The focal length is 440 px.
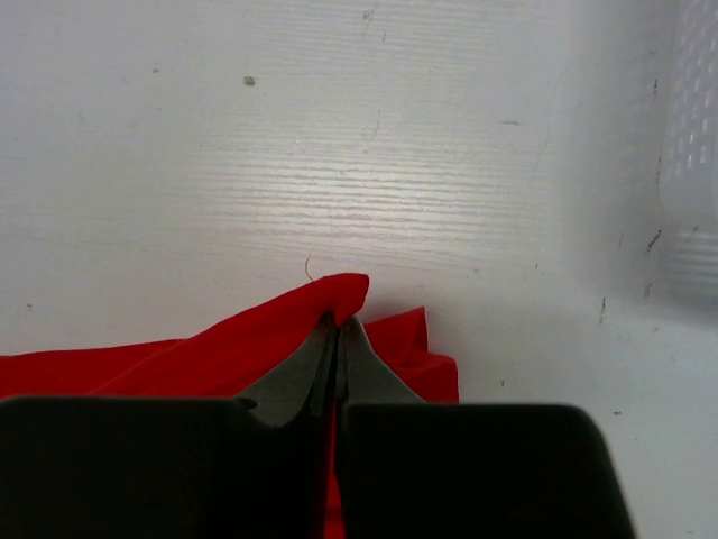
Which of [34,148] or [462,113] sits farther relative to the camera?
[34,148]

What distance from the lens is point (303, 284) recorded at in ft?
0.802

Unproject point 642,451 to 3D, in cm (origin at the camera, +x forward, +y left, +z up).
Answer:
(23.2, -15.1, -9.4)

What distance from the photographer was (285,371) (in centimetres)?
9.4

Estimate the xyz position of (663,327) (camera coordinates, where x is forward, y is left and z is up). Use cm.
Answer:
(22.8, -16.0, -2.7)

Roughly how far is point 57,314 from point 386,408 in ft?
0.952

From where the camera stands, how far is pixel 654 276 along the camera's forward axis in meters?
0.228

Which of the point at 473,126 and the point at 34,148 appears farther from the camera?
the point at 34,148

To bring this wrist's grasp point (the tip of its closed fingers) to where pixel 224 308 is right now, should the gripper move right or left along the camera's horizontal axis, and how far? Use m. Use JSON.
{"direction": "left", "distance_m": 0.070}

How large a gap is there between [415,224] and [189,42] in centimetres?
16.4

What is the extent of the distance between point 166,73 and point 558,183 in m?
0.226

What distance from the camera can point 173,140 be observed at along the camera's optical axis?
0.818 feet

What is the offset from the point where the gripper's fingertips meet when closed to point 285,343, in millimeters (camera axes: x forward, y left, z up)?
(83, 33, -19)

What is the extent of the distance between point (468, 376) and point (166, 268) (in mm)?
181

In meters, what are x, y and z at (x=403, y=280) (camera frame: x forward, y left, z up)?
(0.240, -0.024, -0.002)

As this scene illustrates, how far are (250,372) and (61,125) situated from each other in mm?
183

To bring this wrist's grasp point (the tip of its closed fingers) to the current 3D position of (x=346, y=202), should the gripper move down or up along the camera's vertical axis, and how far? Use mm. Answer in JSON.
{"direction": "up", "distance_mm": 57}

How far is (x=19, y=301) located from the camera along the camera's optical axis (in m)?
0.262

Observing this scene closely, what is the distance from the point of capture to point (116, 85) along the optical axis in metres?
0.251

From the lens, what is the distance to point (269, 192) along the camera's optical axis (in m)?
0.245

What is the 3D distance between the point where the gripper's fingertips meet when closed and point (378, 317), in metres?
0.095

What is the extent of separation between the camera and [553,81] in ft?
0.752

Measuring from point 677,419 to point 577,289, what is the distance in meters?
0.086

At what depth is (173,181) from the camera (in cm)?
25.0
